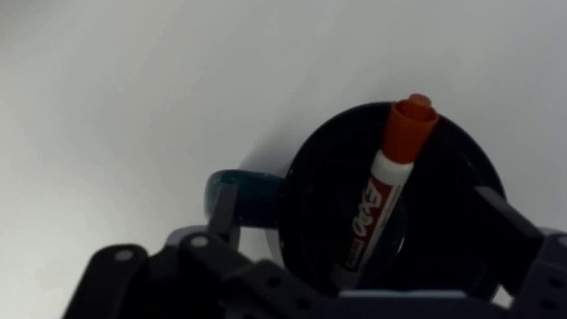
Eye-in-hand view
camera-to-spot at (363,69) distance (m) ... 0.28
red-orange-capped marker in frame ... Yes
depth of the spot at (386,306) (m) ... 0.09
